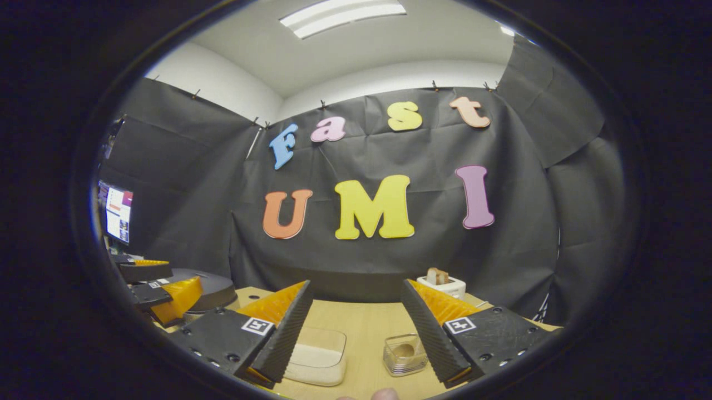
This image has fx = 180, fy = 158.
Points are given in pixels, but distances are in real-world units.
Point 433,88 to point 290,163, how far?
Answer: 1.136 meters
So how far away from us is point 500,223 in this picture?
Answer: 0.594 meters
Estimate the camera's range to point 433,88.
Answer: 0.863 meters
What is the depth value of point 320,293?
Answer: 0.801 meters
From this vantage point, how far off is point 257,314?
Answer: 0.085 meters
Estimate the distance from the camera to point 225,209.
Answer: 1.009 meters
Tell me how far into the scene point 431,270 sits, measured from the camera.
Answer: 0.609 meters
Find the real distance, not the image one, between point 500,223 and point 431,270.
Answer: 0.392 meters
